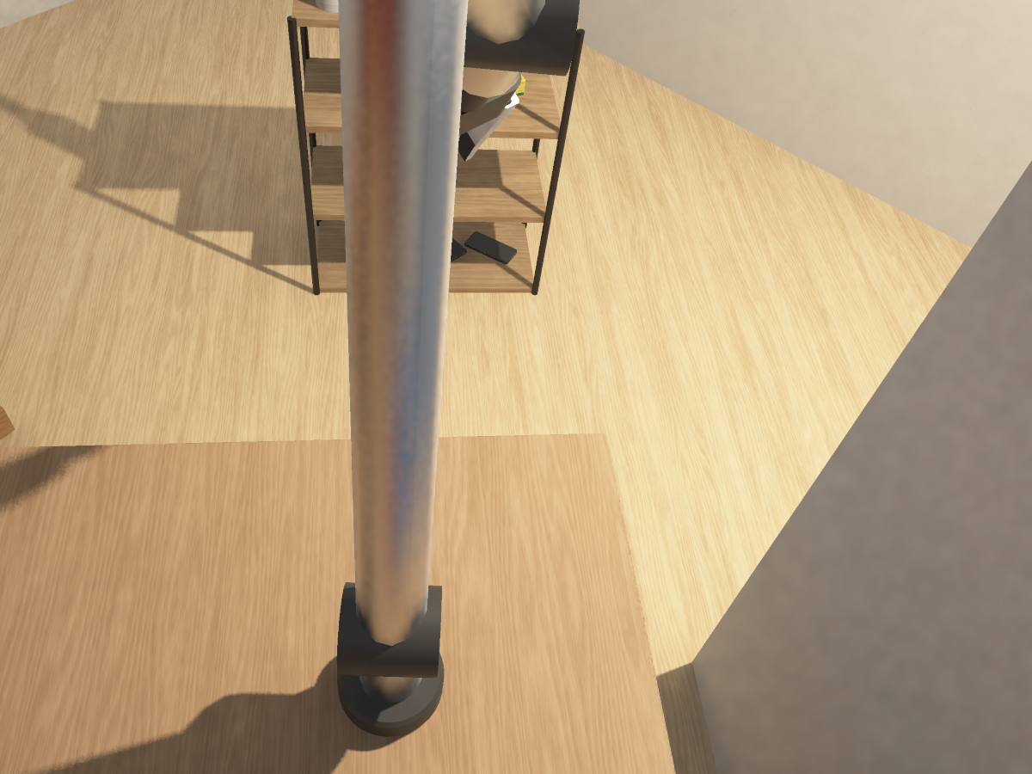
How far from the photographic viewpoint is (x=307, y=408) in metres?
2.210

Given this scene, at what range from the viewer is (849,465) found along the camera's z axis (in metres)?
1.256

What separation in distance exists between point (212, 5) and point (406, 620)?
10.295 ft

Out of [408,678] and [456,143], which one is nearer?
[456,143]

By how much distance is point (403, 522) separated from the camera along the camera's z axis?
2.220ft

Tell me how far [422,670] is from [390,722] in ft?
0.381

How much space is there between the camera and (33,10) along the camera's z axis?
3.109 metres

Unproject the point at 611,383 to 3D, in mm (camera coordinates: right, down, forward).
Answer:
(250, -10, 2367)

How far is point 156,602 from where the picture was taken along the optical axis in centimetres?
97.0

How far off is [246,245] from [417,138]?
2211mm

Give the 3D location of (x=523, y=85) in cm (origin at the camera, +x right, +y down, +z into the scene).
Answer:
(1.8, -73.1, 218.3)

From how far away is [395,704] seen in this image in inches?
35.24

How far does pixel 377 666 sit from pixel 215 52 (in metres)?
2.842

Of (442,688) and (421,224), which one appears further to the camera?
(442,688)

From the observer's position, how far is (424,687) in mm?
909

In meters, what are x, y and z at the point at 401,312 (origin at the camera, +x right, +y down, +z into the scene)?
(-0.068, -0.044, 0.536)

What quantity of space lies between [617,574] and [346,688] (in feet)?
1.101

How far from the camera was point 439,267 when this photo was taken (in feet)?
1.737

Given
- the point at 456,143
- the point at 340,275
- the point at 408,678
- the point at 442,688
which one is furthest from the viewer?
the point at 340,275

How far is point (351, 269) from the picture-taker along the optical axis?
1.745ft

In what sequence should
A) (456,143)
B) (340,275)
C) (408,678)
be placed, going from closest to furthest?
(456,143)
(408,678)
(340,275)

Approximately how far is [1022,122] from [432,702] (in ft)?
8.219
